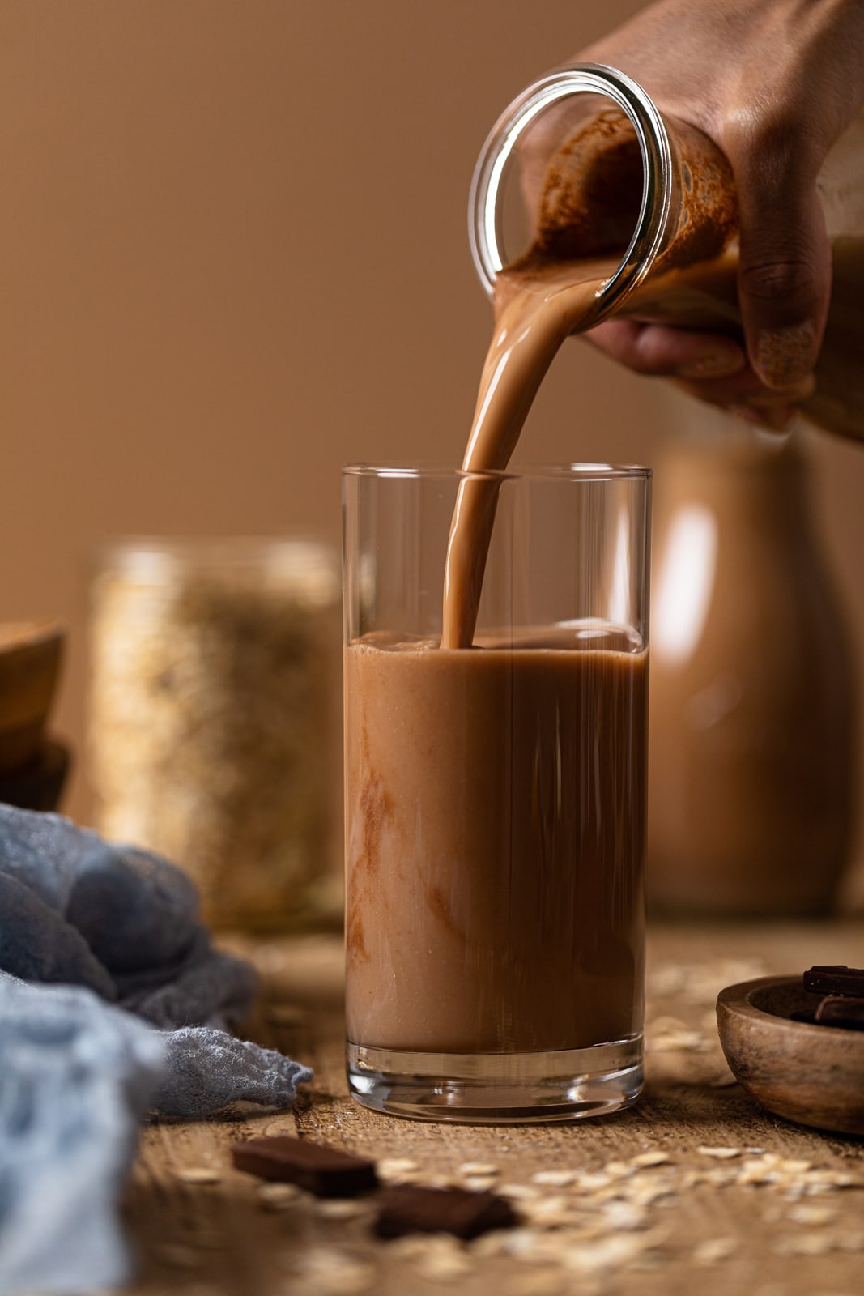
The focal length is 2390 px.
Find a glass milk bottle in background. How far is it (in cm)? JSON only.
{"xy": [744, 684], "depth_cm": 78.7}
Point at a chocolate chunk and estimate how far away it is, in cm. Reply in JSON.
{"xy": [306, 1165], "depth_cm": 47.3}
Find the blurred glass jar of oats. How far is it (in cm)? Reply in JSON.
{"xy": [222, 721], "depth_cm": 76.2}
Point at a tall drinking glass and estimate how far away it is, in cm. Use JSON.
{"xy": [499, 796], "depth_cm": 51.8}
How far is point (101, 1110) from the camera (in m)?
0.433
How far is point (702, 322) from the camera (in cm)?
60.8
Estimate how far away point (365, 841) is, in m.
0.534
